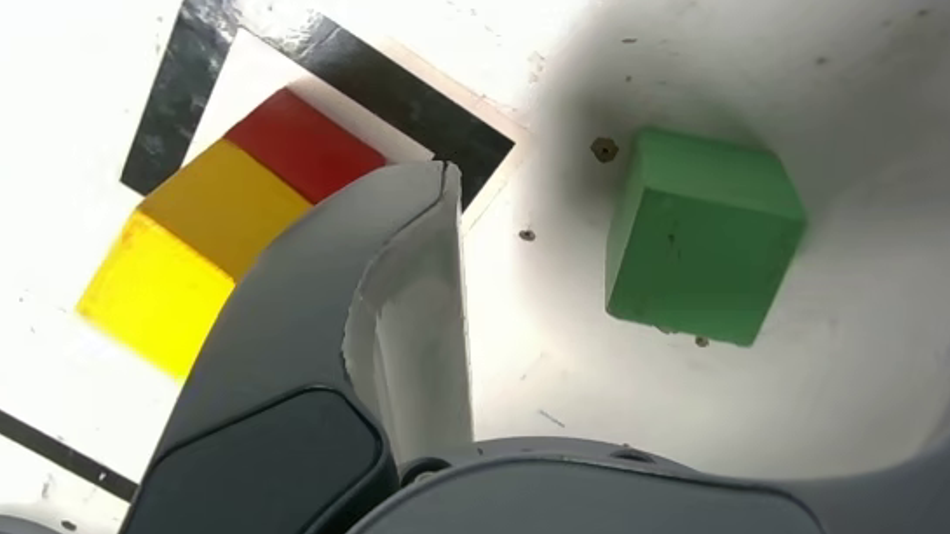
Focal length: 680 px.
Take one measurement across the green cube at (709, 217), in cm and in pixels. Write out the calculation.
True size: about 5.5 cm
Edge pixels: (682, 333), (727, 143)
Size in pixels = sqrt((727 - 682)^2 + (333 - 143)^2) = 195 px
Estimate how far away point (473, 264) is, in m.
0.23
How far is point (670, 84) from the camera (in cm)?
18.8
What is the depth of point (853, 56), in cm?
17.5
